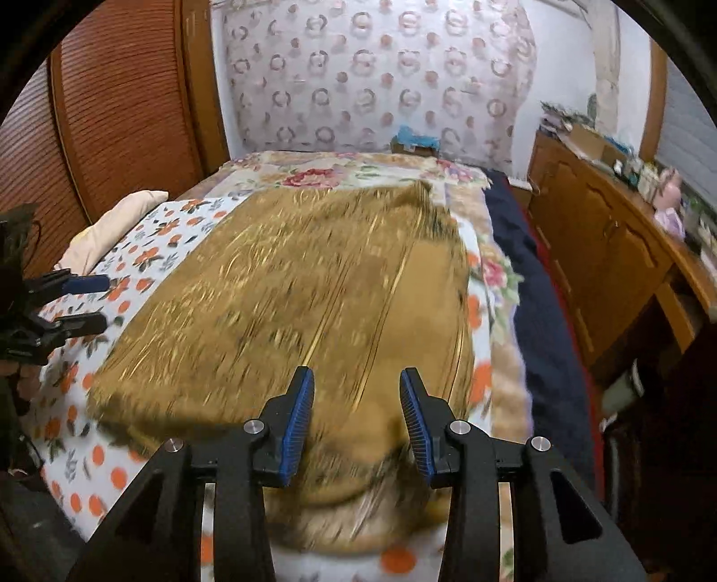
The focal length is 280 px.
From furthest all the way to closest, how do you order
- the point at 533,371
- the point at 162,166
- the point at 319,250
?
the point at 162,166 → the point at 533,371 → the point at 319,250

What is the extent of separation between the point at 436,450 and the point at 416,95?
203.8 cm

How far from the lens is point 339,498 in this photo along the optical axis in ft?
0.318

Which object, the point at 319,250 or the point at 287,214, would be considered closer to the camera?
the point at 319,250

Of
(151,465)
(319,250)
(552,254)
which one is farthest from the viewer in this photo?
(552,254)

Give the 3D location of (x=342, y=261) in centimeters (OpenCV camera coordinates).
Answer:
(-1.2, -3.2, 20.3)

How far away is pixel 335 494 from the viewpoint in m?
0.098

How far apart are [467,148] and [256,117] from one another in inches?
63.09

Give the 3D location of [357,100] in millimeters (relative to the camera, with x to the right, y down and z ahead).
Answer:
(-3, -1411, 1546)

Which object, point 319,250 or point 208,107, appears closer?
point 319,250

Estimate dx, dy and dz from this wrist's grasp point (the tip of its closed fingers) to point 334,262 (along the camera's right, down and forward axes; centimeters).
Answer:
(-1.8, -6.7, 7.4)

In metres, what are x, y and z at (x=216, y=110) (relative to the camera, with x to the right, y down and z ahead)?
(-1.091, -1.489, 1.534)

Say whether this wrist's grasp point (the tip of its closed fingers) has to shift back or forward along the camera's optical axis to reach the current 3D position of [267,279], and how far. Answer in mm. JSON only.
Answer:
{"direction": "forward", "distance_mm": 66}

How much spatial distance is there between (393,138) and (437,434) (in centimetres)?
204.5

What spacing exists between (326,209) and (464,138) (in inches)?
72.53

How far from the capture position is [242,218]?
0.280 meters

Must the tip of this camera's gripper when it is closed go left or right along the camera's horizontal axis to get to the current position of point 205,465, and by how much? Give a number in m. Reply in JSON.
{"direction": "left", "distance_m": 0.043}

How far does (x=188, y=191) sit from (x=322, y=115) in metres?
1.240

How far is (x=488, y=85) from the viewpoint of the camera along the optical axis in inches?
48.87

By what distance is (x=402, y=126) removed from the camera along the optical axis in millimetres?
1634

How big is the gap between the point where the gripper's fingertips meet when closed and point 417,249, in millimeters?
123

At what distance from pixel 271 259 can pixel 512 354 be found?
43.9 centimetres

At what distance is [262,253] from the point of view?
22.2cm

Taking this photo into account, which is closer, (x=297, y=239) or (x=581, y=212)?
(x=297, y=239)

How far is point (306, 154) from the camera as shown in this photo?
1.261 meters

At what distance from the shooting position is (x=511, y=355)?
0.445m

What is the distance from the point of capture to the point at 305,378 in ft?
0.339
